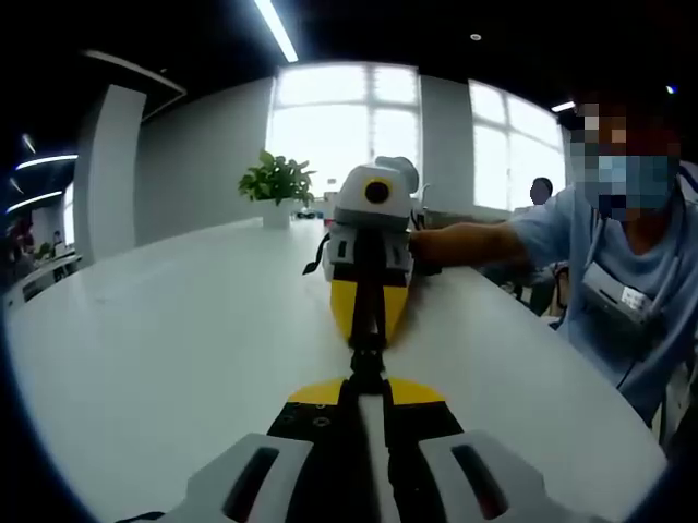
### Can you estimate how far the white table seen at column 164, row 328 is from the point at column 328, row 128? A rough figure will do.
267 centimeters.

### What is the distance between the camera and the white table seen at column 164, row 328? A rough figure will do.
17 centimeters.

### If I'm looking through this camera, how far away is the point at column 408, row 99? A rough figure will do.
209 centimeters.

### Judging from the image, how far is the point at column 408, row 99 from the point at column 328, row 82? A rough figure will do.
97 centimeters.

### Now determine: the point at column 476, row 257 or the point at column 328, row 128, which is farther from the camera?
The point at column 328, row 128.

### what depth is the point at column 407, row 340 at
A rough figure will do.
18 centimeters.

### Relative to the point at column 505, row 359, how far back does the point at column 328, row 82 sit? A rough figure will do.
189 centimeters.

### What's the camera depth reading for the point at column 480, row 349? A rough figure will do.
16 centimeters.

